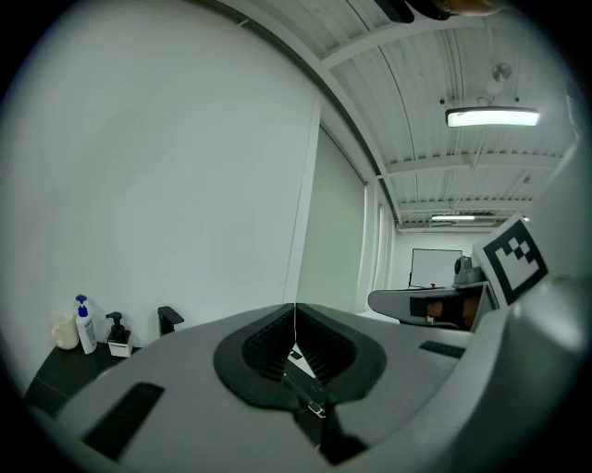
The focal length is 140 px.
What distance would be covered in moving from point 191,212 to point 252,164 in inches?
12.41

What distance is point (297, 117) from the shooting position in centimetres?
74.0

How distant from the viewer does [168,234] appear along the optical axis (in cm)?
34.7

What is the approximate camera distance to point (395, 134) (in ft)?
4.480

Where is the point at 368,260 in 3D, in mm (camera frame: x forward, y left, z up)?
(1818, -1033, -356)

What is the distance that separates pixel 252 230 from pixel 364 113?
6.048 feet

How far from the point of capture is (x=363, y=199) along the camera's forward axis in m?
1.968

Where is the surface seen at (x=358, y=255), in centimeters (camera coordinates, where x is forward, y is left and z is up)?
(178.2, -85.5, -26.6)

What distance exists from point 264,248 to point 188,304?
1.187 feet

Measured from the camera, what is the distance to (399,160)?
1787 mm

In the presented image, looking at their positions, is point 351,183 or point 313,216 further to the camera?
point 351,183

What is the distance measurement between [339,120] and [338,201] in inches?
35.05

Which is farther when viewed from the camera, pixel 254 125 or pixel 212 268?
pixel 254 125

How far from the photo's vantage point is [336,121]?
1.197 metres

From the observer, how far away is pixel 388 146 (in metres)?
1.594

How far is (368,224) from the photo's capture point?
1.939 meters

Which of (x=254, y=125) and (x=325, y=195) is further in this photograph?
(x=325, y=195)

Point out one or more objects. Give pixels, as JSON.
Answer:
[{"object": "black faucet", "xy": [168, 319]}, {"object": "blue-capped bottle", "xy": [84, 324]}, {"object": "black dispenser", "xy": [118, 333]}]
